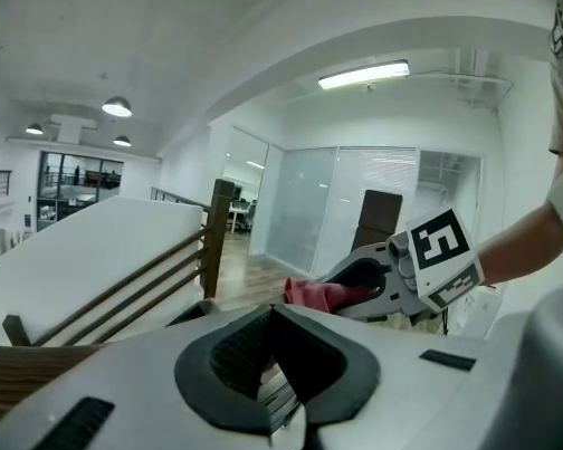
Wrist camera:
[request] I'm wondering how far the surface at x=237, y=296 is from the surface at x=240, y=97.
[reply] Looks like 7.6ft.
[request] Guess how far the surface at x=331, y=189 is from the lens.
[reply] Maybe 9.8ft.
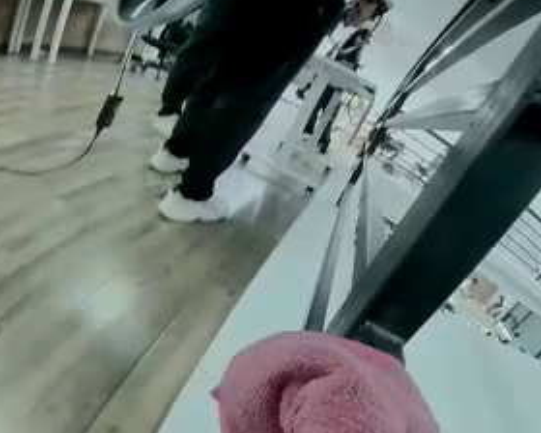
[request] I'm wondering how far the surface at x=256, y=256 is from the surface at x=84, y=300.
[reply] Looks like 1.8ft.
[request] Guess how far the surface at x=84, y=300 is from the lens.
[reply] Maybe 2.1ft.
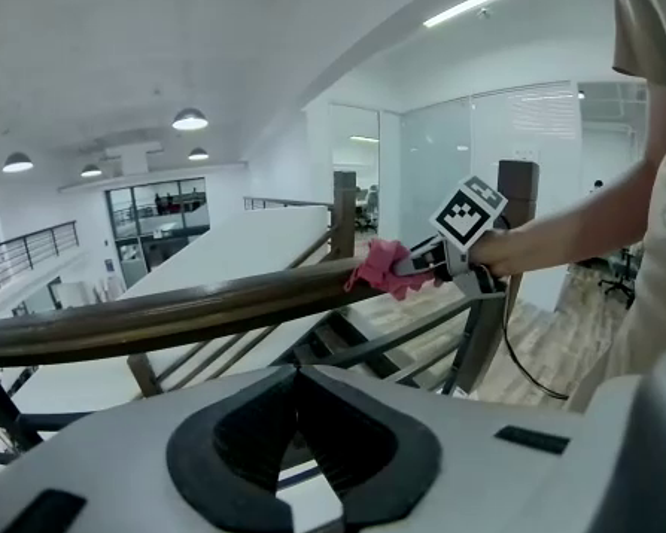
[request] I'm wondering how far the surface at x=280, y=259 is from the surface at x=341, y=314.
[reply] Looks like 2.6ft.
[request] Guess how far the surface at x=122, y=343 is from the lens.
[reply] Maybe 0.8ft.
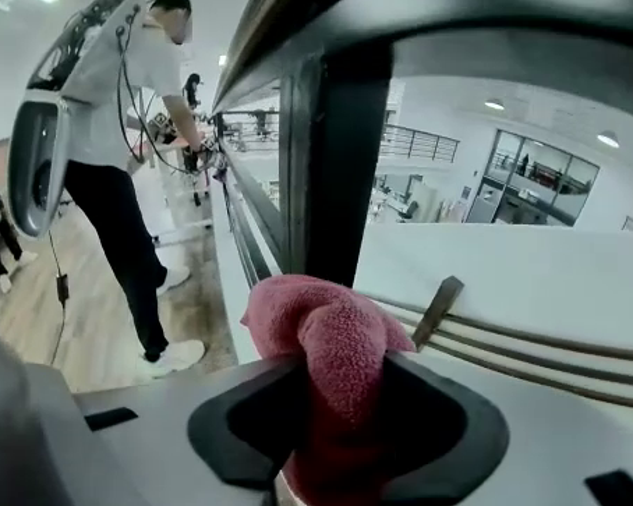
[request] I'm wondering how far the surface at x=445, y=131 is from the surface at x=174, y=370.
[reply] Looks like 28.8ft.
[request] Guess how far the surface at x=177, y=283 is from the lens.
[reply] Maybe 4.5ft.
